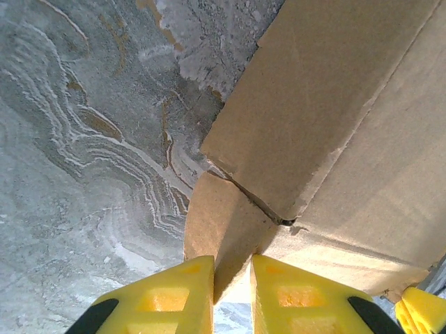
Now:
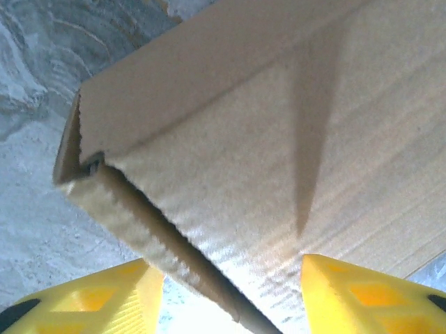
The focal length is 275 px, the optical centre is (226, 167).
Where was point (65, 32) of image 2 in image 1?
[43, 12]
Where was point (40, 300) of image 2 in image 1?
on the gripper
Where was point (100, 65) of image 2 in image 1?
[75, 58]
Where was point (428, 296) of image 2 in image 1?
on the gripper
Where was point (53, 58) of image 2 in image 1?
[19, 36]
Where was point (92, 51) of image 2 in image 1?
[70, 41]
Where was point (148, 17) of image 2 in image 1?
[138, 23]
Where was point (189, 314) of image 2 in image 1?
out of view
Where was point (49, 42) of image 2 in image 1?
[20, 17]
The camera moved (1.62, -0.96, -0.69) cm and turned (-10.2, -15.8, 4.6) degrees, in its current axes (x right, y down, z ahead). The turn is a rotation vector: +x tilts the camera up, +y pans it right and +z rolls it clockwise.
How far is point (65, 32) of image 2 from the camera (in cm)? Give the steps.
Match in image 1: (43, 12)
Lens distortion: small
With the camera's turn undone = (43, 12) rotated by (10.2, 15.8, -4.6) degrees = (111, -19)
Parallax in y = -19 − 32 = -51 px
Pixels from centre = -19 − 167 = -186 px
Depth = (focal length × move down − pixels from centre × move ahead) / parallax = (275 × (-0.96) − (-186) × (-0.69)) / (-51) = (-264 − 128.34) / (-51) = -392.34 / (-51) = 7.7 cm
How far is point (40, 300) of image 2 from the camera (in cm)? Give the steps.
Match in image 1: it moves with the camera, so can't triangulate
Estimated depth ≈ 6.4 cm
